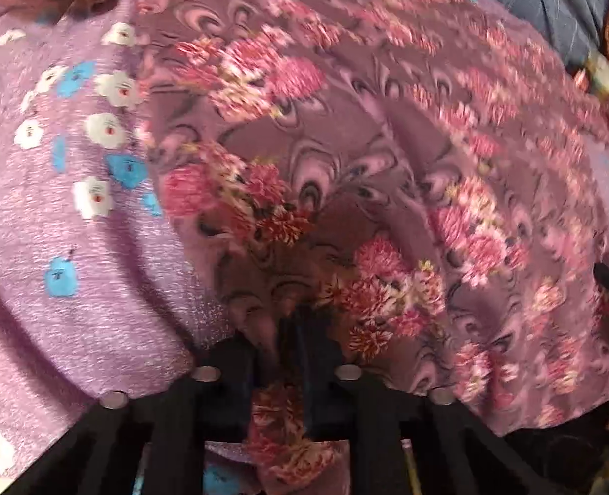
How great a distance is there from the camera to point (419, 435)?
0.06 m

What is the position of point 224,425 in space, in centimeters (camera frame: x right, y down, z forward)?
(-1.7, 4.1, 5.9)

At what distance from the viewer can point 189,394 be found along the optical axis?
0.207ft

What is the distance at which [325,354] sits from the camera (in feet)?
0.27

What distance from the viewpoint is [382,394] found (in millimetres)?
68

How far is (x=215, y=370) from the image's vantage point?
0.235 ft

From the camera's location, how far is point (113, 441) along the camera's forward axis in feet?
0.15

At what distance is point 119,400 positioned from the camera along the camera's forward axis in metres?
0.06

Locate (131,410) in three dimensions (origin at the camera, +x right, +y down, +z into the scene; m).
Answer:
(-0.040, 0.040, 0.057)

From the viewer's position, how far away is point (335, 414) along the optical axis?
65 mm

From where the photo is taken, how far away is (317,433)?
0.06 meters
